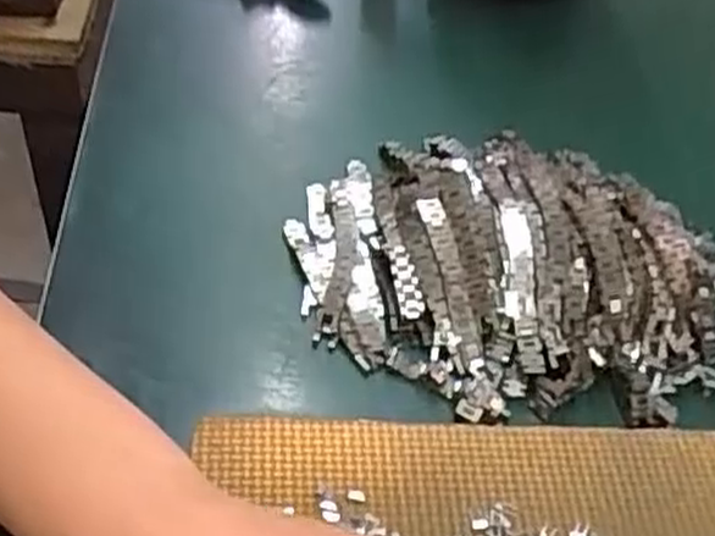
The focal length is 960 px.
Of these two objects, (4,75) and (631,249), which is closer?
(631,249)

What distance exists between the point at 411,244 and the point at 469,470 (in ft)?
0.35

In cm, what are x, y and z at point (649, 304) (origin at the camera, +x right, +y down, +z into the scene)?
(13.0, 1.6, 43.5)

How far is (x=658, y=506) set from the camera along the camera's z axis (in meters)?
0.39

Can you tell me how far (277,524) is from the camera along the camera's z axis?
0.968ft

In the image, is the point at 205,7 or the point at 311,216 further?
the point at 205,7

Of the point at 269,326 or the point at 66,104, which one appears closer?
the point at 269,326

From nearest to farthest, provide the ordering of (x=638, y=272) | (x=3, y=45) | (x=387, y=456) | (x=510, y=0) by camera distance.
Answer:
(x=387, y=456)
(x=638, y=272)
(x=3, y=45)
(x=510, y=0)

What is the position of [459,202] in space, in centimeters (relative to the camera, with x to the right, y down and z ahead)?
(4.8, -3.1, 45.2)

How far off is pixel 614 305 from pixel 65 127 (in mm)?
357

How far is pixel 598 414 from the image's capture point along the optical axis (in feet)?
1.38

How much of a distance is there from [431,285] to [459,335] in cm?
2.6

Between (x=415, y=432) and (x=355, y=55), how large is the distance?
312 mm

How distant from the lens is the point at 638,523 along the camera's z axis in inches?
15.13

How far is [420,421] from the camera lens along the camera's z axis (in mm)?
408

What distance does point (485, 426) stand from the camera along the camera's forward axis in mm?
410

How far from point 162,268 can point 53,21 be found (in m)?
0.21

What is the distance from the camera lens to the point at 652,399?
42.7cm

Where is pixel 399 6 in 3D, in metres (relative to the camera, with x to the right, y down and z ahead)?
(0.027, -0.168, 0.621)

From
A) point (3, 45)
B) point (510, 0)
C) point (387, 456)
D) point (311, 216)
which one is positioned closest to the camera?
point (387, 456)

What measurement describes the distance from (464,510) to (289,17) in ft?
1.20

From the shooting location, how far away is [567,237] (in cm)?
43.3

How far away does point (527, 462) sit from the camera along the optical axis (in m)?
0.40
